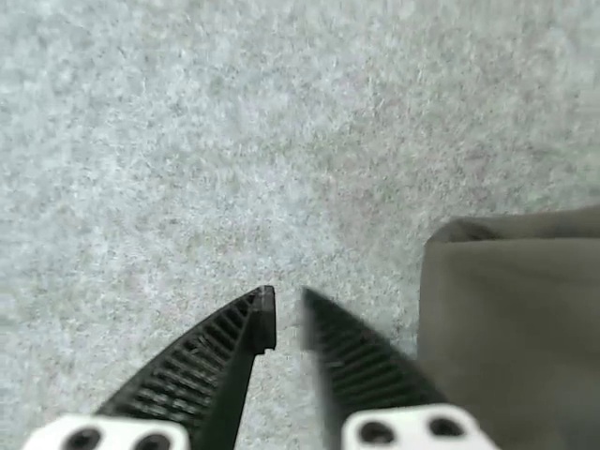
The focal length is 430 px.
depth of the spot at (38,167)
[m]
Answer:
0.163m.
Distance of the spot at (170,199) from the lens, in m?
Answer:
0.166m.
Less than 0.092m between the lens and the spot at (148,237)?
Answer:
Nope.
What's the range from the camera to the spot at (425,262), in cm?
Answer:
17.2cm.
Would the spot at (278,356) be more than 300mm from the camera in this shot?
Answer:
Nope.
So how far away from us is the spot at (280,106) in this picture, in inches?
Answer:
6.4in.
